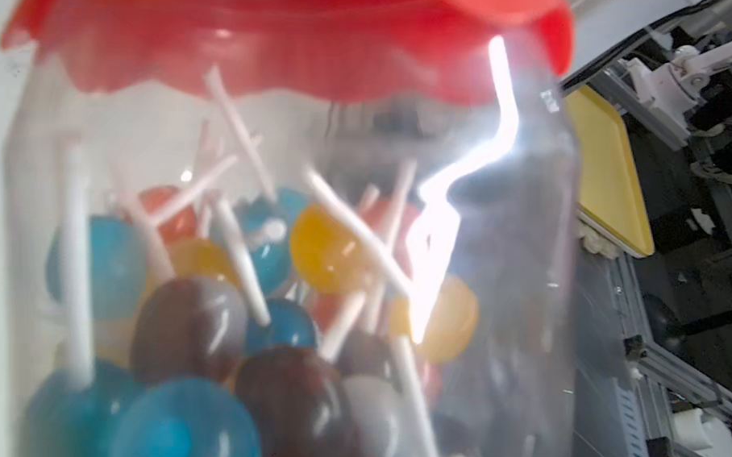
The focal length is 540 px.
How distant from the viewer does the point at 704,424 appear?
2.757 feet

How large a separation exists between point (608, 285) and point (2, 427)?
78.5 centimetres

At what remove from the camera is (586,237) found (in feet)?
2.799

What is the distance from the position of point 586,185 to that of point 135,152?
0.865 meters

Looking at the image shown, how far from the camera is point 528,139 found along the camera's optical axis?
0.237 ft

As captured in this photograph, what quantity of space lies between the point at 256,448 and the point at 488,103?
1.75 inches

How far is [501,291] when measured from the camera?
70mm

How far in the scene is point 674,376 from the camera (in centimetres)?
82.0

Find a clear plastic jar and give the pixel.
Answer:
[286,328]

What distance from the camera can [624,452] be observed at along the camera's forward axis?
694mm

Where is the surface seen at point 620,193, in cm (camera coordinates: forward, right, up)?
(92.4, 39.1, 5.7)

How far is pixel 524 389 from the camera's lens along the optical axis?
73 mm

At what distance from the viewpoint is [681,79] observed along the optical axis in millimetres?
1304

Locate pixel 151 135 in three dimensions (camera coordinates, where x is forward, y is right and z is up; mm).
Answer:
(65, -27, 11)
